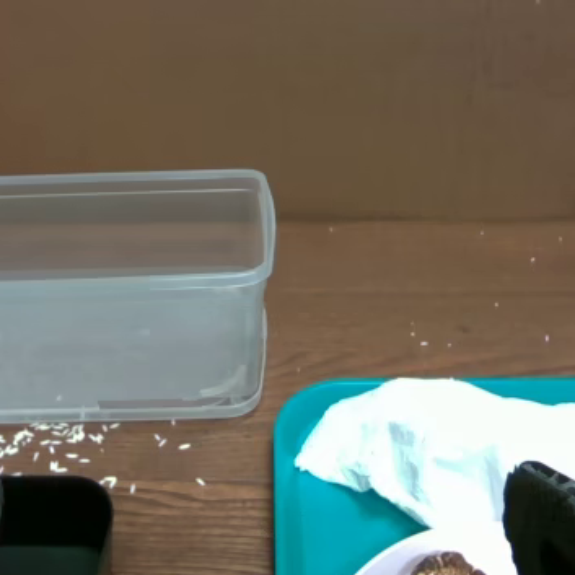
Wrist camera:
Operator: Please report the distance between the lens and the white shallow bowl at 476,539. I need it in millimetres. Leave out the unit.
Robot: 241
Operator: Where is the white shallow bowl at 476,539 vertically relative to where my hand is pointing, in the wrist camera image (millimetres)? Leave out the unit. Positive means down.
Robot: 134
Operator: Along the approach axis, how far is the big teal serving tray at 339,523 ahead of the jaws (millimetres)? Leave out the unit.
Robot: 119
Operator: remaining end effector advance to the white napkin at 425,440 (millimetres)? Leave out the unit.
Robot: 134
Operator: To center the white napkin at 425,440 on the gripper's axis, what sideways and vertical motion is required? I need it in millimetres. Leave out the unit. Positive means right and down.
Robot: (85, 109)
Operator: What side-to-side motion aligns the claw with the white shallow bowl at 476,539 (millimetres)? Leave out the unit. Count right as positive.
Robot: 101
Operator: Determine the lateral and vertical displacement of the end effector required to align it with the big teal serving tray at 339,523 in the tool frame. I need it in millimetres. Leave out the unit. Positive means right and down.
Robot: (43, 150)
